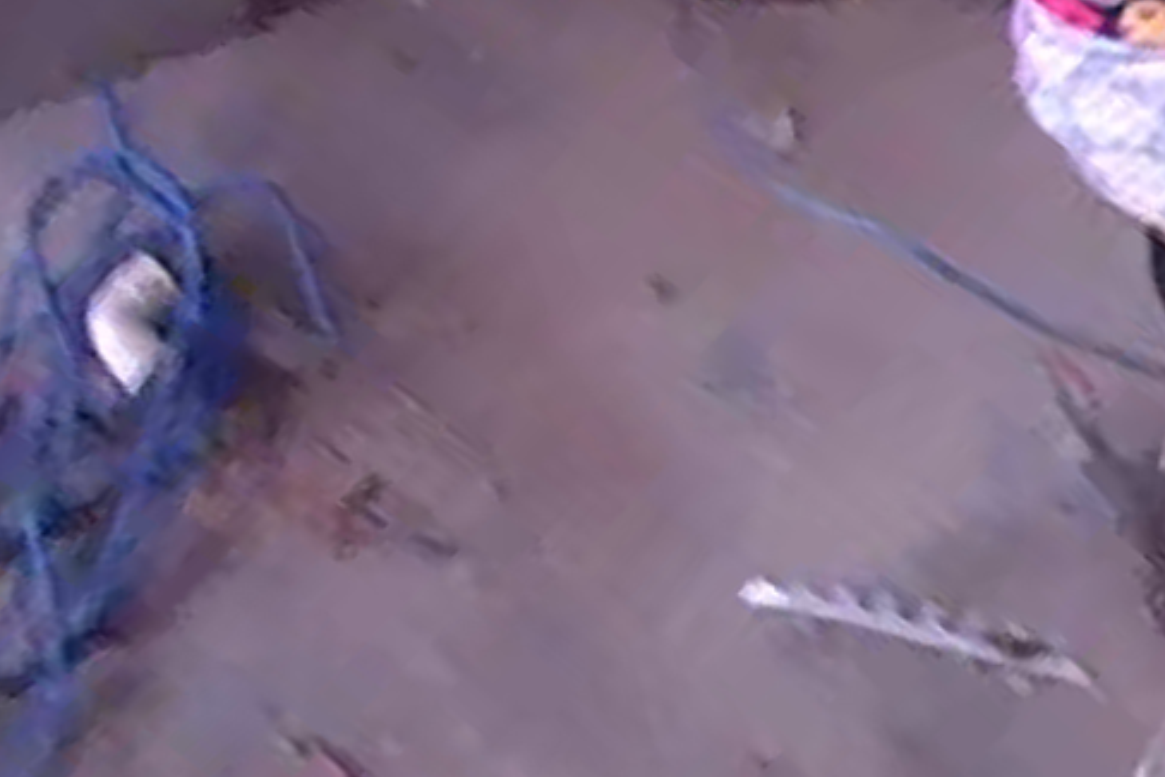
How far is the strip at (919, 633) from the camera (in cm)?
52.3
